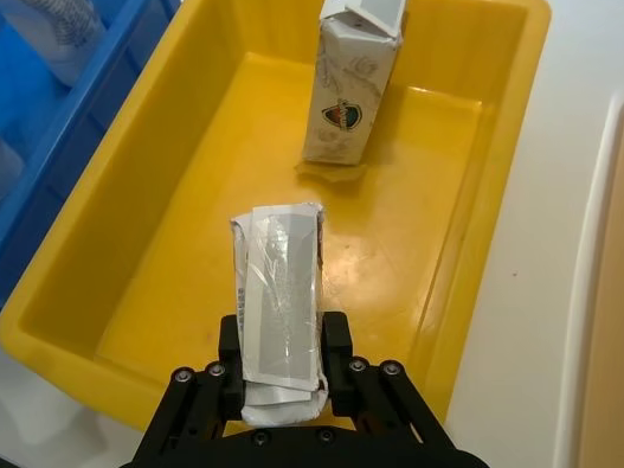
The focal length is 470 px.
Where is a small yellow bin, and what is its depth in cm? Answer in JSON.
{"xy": [181, 202], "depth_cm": 28.3}
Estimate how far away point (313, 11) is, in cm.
26.8
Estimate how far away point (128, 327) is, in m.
0.260
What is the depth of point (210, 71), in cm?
28.0
